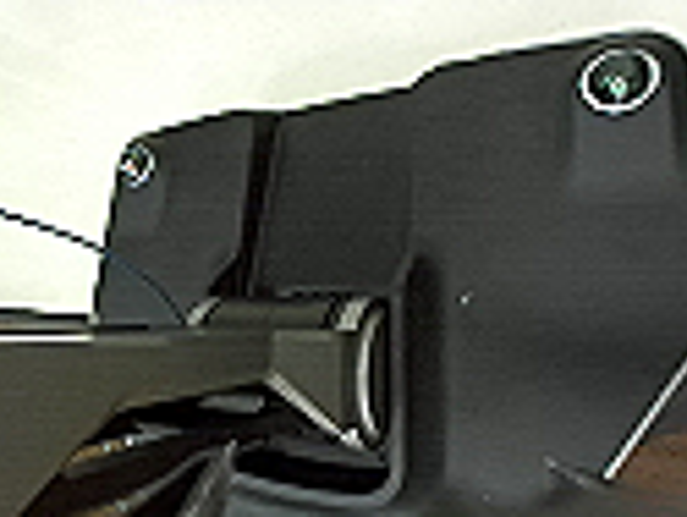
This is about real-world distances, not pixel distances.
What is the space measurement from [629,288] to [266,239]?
355mm

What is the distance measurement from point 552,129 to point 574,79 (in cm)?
4.5

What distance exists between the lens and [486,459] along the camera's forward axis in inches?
15.65

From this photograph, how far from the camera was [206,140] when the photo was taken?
60.2 cm

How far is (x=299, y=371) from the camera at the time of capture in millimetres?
329

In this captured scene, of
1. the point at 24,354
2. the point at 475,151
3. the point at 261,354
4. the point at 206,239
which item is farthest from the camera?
the point at 206,239

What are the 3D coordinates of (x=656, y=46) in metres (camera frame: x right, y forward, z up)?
(0.249, 0.412, 0.169)

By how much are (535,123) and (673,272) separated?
6.23 inches

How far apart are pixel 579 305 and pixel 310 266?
0.257 meters

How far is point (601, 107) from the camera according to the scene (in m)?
0.416

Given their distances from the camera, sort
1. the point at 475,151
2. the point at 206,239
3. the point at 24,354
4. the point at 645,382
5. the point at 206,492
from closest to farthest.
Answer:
the point at 206,492 → the point at 24,354 → the point at 645,382 → the point at 475,151 → the point at 206,239

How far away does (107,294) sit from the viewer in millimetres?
621

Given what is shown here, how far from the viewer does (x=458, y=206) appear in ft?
1.460

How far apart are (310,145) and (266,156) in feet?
0.177

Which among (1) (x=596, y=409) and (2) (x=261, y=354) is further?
(1) (x=596, y=409)

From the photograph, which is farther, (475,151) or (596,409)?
(475,151)

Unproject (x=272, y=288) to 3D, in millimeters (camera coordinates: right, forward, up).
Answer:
(-79, 544, -33)

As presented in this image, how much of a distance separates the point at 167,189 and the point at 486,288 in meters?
0.403

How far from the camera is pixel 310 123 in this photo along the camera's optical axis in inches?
23.47

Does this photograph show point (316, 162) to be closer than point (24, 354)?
No

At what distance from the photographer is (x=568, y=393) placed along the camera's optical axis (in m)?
0.389

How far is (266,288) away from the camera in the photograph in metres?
0.547

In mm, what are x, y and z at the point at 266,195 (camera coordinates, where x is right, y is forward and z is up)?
(-91, 580, 74)
